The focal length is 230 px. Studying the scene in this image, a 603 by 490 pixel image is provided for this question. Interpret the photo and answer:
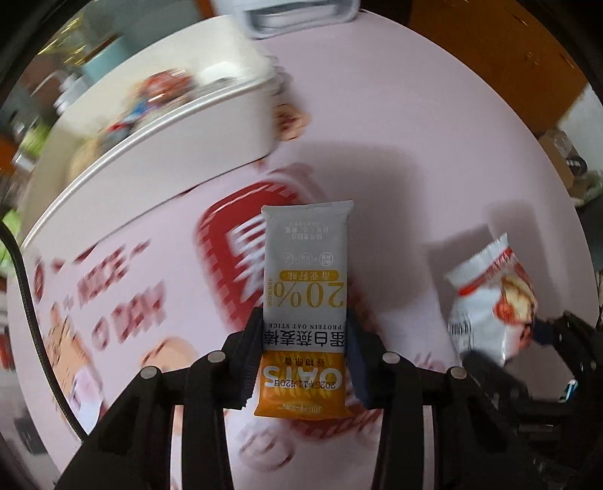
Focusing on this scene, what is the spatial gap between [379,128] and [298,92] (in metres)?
0.091

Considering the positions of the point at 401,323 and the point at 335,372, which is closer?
the point at 335,372

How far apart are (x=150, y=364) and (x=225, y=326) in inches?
3.02

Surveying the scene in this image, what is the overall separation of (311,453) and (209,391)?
0.115 m

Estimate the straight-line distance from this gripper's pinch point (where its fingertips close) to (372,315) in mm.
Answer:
48

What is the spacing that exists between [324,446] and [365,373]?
0.318 ft

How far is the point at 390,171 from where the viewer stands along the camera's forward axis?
0.164 m

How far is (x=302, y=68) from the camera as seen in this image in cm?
20.7

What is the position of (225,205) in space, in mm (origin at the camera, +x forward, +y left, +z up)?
(165, 55, 37)

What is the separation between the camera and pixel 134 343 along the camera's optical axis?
0.469 feet

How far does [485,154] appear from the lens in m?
0.166

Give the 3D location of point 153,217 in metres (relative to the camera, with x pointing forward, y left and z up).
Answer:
(0.168, 0.125, 0.032)

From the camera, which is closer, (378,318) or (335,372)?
(335,372)

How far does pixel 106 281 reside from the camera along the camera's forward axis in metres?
0.157

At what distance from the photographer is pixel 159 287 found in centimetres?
15.3

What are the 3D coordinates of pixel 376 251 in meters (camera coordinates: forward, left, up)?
(0.149, -0.051, 0.002)

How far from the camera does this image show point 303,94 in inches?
7.58

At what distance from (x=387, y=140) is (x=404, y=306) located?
137 millimetres

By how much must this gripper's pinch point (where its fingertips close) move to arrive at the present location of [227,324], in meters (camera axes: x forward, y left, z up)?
(0.013, 0.048, -0.011)

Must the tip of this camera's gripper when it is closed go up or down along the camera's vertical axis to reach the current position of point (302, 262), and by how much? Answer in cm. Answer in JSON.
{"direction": "up", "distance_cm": 3.2}

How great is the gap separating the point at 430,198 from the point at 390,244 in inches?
2.14

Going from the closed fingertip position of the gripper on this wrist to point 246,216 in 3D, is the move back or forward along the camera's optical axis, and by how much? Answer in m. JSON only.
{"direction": "forward", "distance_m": 0.031}

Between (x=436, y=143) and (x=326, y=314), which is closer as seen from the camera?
(x=326, y=314)

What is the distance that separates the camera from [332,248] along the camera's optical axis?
11.6 cm

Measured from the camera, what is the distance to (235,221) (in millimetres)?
161

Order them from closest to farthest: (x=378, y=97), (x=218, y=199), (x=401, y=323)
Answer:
(x=401, y=323), (x=218, y=199), (x=378, y=97)

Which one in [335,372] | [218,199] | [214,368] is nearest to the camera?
[214,368]
